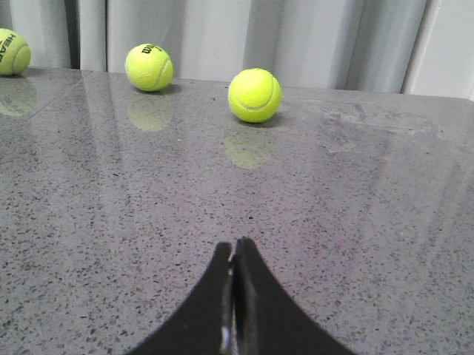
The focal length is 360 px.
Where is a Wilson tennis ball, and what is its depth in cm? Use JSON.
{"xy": [149, 64], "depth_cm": 51.0}
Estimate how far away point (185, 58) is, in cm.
64.4
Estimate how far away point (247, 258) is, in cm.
9.9
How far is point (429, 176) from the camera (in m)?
0.379
